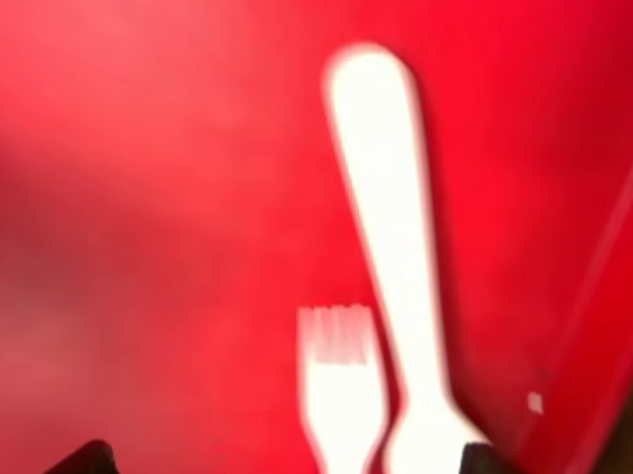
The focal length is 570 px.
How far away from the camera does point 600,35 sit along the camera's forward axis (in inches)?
6.06

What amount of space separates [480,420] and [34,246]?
0.167m

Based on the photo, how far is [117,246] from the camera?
0.642 feet

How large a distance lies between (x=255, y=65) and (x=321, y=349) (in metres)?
0.091

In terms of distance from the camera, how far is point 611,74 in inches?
6.10

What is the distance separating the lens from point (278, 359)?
190 millimetres

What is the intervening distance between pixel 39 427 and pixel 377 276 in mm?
151

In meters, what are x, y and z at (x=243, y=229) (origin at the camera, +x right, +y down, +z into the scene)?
(-0.024, -0.002, 0.184)

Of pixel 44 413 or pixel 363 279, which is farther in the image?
pixel 44 413

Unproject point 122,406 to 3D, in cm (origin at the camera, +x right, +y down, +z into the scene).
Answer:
(-7.3, 6.4, 20.7)

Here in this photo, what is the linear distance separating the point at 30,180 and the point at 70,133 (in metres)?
0.025

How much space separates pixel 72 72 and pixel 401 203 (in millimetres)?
118

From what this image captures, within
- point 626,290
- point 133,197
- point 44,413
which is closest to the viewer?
point 626,290

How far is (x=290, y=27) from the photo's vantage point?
170 millimetres

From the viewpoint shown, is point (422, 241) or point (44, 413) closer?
point (422, 241)

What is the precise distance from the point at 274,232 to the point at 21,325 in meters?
0.110

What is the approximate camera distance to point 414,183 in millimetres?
164

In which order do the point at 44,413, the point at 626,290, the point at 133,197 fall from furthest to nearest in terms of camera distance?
the point at 44,413 → the point at 133,197 → the point at 626,290

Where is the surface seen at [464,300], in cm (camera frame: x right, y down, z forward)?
(4.5, 1.9, 17.3)

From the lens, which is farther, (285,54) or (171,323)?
(171,323)

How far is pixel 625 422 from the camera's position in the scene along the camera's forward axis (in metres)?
0.170

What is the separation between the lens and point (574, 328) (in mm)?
168

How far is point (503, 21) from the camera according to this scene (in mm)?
158
